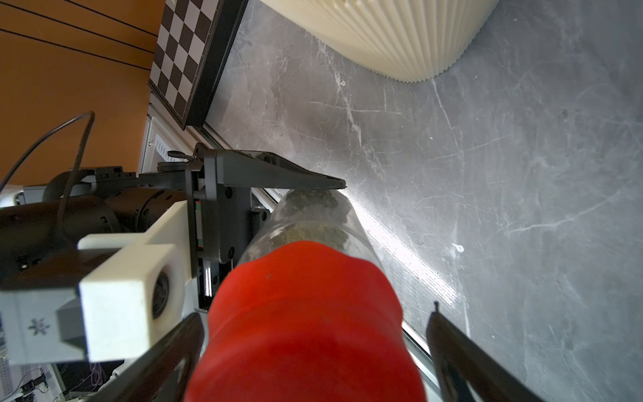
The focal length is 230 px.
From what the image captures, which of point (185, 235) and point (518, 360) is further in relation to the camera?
point (518, 360)

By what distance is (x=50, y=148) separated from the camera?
0.483 meters

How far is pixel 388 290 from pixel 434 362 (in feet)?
0.163

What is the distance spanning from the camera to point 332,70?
1.056 ft

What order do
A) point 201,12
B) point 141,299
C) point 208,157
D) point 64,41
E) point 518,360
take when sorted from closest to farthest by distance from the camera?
1. point 141,299
2. point 208,157
3. point 518,360
4. point 201,12
5. point 64,41

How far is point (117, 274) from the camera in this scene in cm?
7.7

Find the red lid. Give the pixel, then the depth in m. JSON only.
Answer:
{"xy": [306, 333], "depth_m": 0.049}

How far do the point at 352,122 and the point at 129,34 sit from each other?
51.1cm

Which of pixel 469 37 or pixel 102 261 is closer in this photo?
pixel 102 261

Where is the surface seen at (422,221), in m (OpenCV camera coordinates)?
(0.139, 0.030, 0.291)

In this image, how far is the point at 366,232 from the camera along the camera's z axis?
33.1 cm

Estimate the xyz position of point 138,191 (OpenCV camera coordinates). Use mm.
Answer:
(-149, -4, 190)

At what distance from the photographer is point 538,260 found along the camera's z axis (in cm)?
23.9

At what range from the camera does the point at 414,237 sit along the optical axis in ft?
0.981

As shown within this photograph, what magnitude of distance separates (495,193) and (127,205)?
1.164 feet

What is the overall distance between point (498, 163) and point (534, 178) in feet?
0.108

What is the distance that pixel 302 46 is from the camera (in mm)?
340

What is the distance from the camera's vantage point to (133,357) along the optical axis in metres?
0.077
